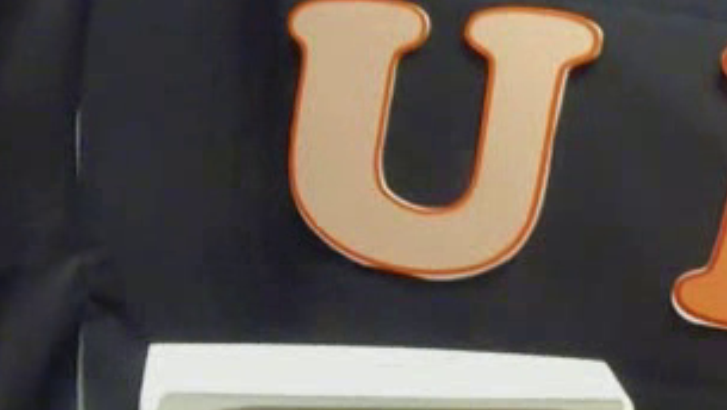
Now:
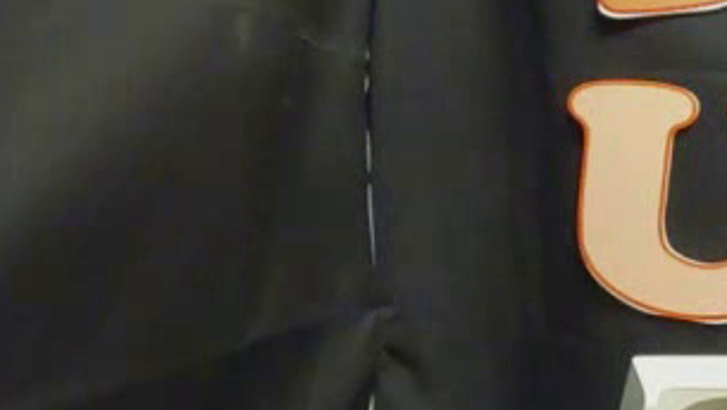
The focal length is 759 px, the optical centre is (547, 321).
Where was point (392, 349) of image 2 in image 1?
[97, 297]
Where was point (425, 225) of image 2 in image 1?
[132, 164]
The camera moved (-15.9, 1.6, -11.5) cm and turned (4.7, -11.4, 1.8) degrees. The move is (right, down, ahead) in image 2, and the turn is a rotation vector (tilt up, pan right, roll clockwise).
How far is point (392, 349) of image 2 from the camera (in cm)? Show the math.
In image 1: (97, 297)
Lens distortion: too large to triangulate
Estimated depth ≈ 100.7 cm
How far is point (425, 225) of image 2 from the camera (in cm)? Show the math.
In image 1: (132, 164)
Lens distortion: too large to triangulate
Estimated depth ≈ 96.0 cm
